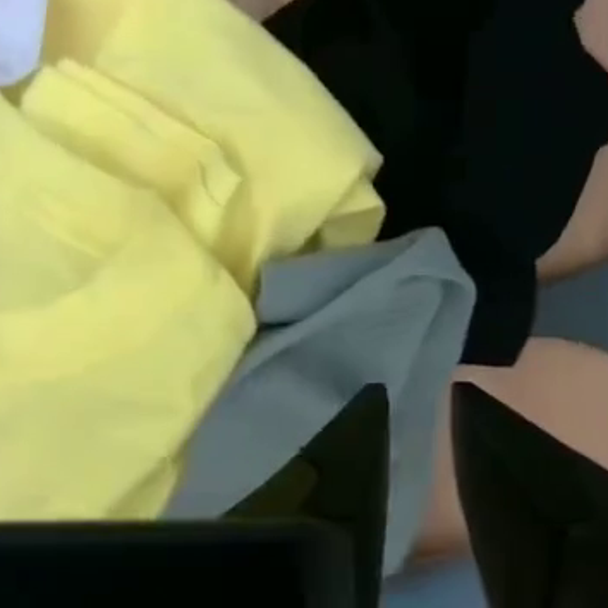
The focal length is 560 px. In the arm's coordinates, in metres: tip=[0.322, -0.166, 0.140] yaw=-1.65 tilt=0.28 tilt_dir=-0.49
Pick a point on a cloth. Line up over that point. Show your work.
Cloth: pixel (361, 306)
Where the gripper would land: (363, 334)
Error right in the picture: about -0.001 m
Error up in the picture: about 0.010 m
Picture right, in the arm's axes = (cos(yaw), sin(yaw)) = (cos(-1.65), sin(-1.65)) = (-0.079, -0.997)
Picture up, in the arm's axes = (-sin(yaw), cos(yaw)) = (0.997, -0.079)
Move = error right * picture right + error up * picture up = -0.001 * (-0.079, -0.997) + 0.010 * (0.997, -0.079) = (0.010, 0.000) m
New position = tip + move = (0.322, -0.166) + (0.010, 0.000) = (0.332, -0.166) m
Distance to move = sqrt(0.010^2 + 0.000^2) = 0.010 m
Lined up already (within 0.02 m)? 0.010 < 0.02, so yes
